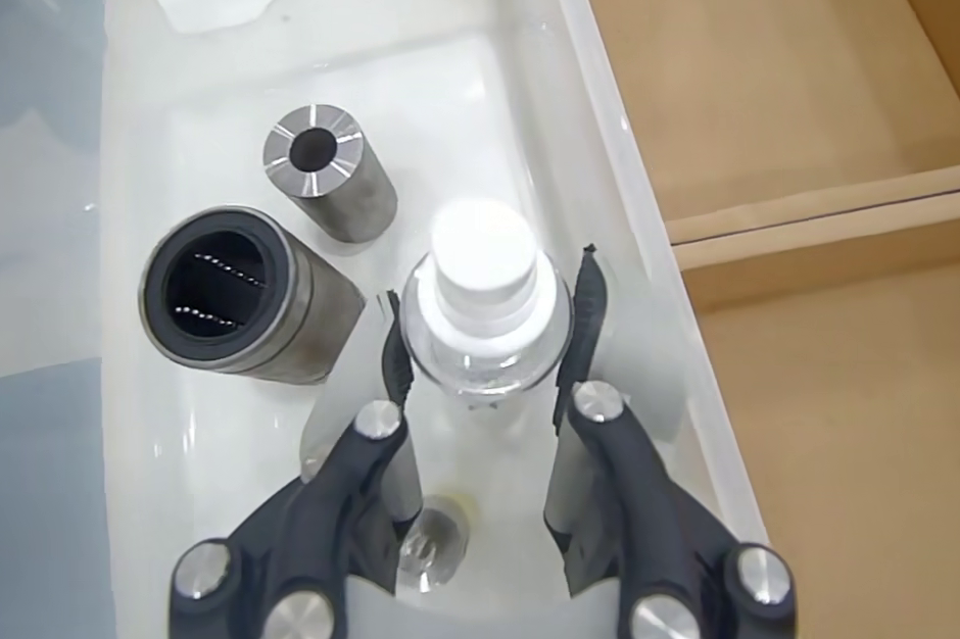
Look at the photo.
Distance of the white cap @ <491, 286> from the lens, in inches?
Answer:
3.4 in.
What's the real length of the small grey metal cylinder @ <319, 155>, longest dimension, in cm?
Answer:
5.8 cm.
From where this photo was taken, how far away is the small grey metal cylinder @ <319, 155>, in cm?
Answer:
18.1 cm.
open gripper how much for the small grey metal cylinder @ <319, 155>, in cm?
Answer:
3.4 cm.
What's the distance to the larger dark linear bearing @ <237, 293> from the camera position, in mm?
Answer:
178 mm.
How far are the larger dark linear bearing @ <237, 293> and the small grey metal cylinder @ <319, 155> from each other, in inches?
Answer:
2.3 in.
